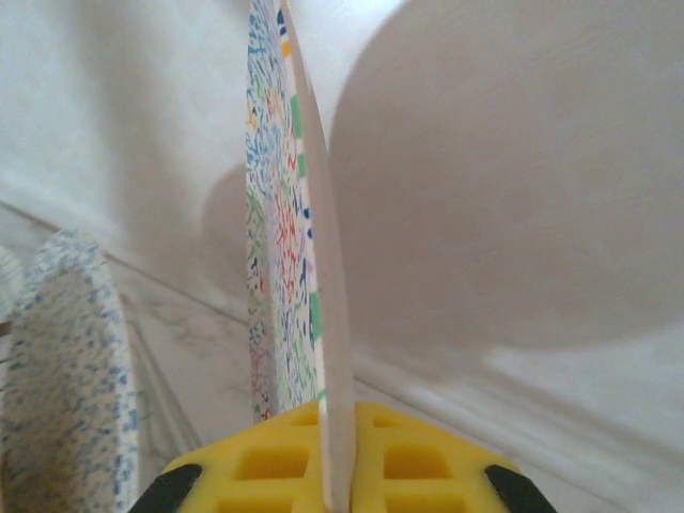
> the depth at the spot at pixel (459,401)?
Approx. 40.7cm.
> From the camera, how far is the spot at pixel (104,245)?
Approx. 55.3cm.
> 20cm — is the spot at pixel (243,434) closer than that to the camera? Reply YES or NO.
YES.
> Tell me by how much the spot at pixel (452,415) is farther from the camera than the spot at pixel (452,251).
Approx. 11.0cm.
> Tell me the distance from the camera to the spot at pixel (402,206).
Approx. 30.9cm.
> From this vantage point, how far off is the spot at pixel (89,312)?
Approx. 24.2cm.
